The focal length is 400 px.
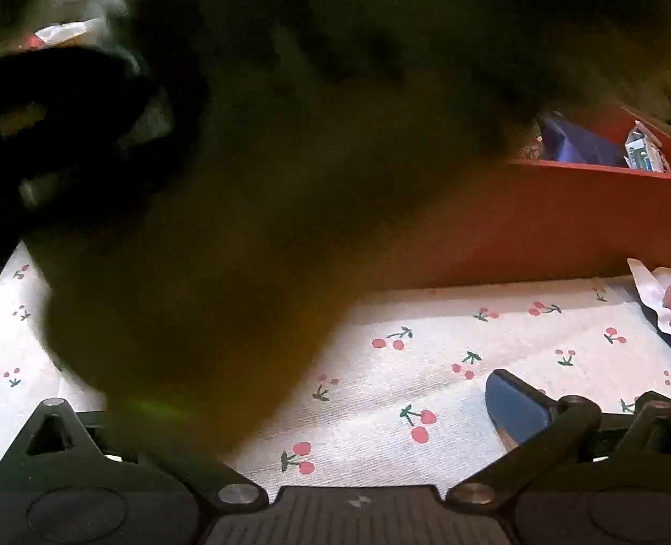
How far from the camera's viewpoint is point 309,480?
4.64 inches

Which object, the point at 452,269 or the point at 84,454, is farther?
the point at 452,269

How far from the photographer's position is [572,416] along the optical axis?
7.8 cm

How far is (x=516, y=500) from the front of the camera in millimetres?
53

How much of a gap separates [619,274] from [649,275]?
20 millimetres

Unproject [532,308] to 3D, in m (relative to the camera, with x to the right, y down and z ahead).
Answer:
(0.096, 0.017, 0.178)

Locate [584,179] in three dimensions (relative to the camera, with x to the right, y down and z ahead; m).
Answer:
(0.114, -0.044, 0.155)

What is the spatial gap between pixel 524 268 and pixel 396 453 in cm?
11.7

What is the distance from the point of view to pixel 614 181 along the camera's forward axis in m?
0.154

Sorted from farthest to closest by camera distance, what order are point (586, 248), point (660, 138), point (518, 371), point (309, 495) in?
point (660, 138) > point (586, 248) > point (518, 371) > point (309, 495)

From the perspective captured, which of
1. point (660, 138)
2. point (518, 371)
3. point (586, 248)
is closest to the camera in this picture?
point (518, 371)

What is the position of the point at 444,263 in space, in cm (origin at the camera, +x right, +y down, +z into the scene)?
(5.1, -0.4, 18.4)

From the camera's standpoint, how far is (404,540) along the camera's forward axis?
0.158 ft

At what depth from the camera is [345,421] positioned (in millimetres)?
136

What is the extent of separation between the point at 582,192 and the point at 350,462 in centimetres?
15.5

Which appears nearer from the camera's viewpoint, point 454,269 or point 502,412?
point 502,412

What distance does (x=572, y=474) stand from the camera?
0.055 meters

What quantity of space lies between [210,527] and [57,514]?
0.027m

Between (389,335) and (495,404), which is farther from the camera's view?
(389,335)

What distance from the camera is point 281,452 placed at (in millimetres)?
127

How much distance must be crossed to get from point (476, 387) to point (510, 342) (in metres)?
0.032

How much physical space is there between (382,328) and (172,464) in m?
0.120

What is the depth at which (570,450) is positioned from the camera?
0.066 meters
